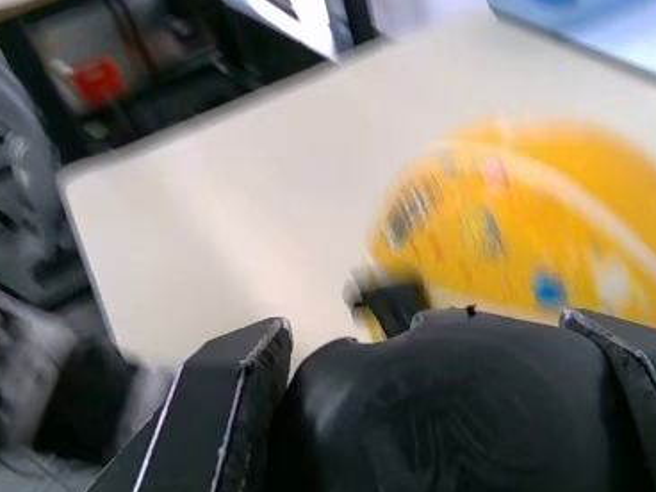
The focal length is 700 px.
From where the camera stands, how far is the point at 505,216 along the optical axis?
0.956 ft

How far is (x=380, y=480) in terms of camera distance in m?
0.068

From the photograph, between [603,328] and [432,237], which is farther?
[432,237]

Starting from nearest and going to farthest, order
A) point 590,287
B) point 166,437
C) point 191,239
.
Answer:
1. point 166,437
2. point 590,287
3. point 191,239

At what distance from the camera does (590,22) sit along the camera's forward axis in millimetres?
755

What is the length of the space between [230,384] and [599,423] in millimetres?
40

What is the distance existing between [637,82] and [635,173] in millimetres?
408

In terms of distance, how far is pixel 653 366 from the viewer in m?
0.073

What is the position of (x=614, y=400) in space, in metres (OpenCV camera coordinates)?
(0.032, 0.017, 0.075)

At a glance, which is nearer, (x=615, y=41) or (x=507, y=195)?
(x=507, y=195)

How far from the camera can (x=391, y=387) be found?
76 millimetres

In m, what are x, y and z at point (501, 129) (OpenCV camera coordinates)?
(0.083, -0.056, 0.333)

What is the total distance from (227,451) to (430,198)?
263 mm

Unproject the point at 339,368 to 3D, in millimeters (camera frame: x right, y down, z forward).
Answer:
(1, 14, 82)

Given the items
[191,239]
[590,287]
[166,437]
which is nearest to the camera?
[166,437]

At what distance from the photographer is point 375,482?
0.222ft

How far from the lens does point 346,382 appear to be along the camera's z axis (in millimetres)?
79

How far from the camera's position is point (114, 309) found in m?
0.591

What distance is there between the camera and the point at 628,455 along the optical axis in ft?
0.231

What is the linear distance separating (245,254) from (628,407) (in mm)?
536

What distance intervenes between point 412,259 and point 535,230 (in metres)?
0.056

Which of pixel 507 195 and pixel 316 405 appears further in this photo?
pixel 507 195
